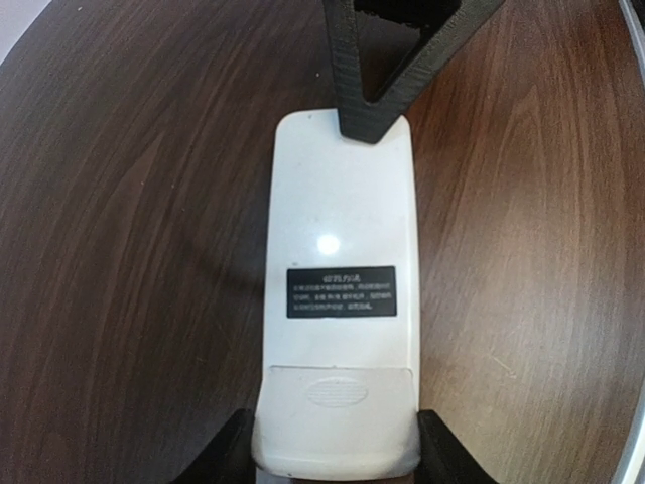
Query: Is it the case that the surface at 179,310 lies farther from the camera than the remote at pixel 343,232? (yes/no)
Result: Yes.
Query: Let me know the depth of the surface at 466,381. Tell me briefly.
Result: 11.5 centimeters.
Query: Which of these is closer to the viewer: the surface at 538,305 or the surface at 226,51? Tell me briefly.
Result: I'd say the surface at 538,305.
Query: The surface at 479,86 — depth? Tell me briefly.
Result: 14.6 centimeters, roughly.
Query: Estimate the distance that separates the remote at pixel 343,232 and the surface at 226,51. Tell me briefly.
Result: 14.7 centimeters
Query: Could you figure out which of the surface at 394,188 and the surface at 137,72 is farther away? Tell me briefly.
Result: The surface at 137,72, I'd say.
